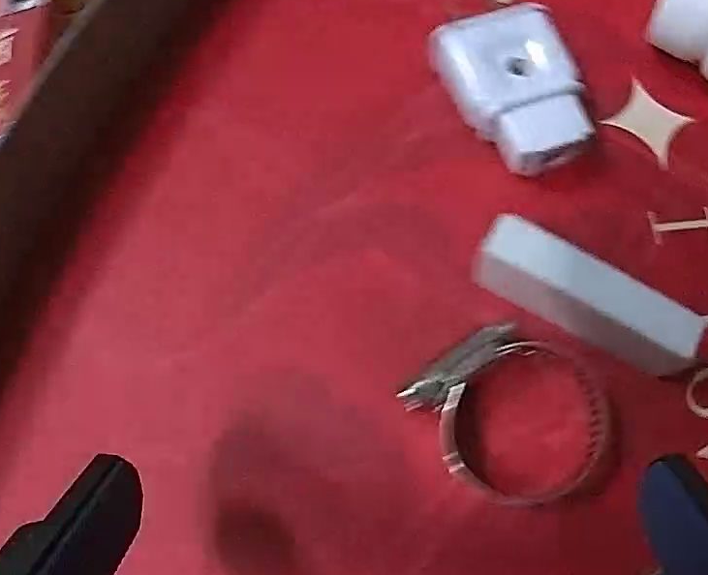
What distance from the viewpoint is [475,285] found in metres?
0.138

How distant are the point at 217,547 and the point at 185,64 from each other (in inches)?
5.41

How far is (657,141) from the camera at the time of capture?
14.3cm

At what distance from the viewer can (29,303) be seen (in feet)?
0.502

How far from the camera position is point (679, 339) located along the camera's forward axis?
105mm

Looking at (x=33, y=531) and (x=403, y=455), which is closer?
(x=33, y=531)

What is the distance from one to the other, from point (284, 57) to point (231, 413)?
0.102 metres

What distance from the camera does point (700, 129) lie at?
0.143m

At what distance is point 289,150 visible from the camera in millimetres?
156

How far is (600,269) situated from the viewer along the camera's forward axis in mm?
112

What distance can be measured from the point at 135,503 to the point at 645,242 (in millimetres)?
132

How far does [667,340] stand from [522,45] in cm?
8.1

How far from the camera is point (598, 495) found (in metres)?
0.120

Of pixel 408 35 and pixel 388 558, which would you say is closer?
pixel 388 558

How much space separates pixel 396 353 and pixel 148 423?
0.063 metres

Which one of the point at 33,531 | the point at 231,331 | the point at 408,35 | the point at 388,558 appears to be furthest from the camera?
the point at 408,35

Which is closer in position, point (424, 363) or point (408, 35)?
point (424, 363)

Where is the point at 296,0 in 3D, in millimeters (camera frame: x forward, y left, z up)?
(172, 19, 90)

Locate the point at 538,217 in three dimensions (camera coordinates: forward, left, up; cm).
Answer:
(14.1, -4.5, 1.7)

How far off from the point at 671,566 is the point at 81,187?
175 mm

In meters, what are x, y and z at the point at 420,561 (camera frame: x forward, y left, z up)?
(0.121, -0.014, -0.061)

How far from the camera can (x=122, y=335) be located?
0.480 ft

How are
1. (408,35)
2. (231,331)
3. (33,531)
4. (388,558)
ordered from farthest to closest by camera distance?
(408,35) → (231,331) → (388,558) → (33,531)
